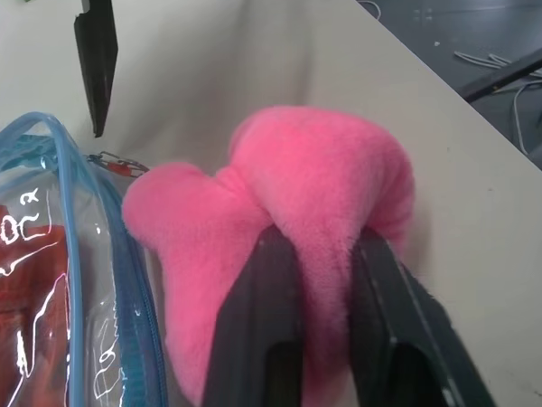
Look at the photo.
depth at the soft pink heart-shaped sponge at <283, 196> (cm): 8.1
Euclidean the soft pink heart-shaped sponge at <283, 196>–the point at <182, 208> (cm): 3.6
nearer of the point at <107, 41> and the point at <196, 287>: point at <196, 287>
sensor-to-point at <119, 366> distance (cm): 10.9
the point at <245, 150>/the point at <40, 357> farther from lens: point at <40, 357>
